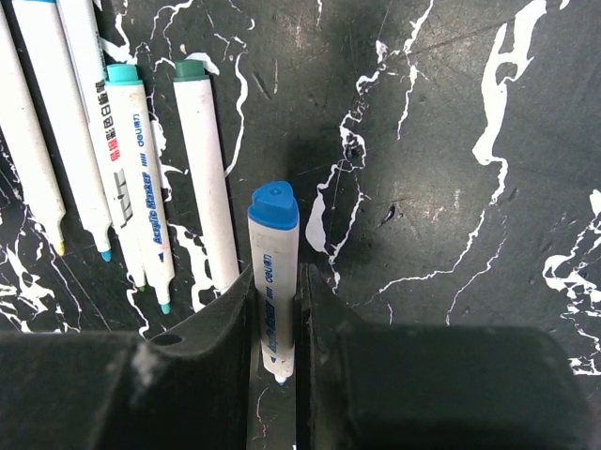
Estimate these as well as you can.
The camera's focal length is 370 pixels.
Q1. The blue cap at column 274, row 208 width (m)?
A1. Somewhere near 0.011 metres.

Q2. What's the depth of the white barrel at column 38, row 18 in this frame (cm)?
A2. 12.8 centimetres from the camera.

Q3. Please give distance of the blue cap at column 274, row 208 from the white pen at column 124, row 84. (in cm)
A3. It's about 8.6 centimetres.

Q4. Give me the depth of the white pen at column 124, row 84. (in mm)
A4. The camera is 132 millimetres from the white pen at column 124, row 84.

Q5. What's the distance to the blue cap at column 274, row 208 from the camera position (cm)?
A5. Close to 8.8 centimetres.

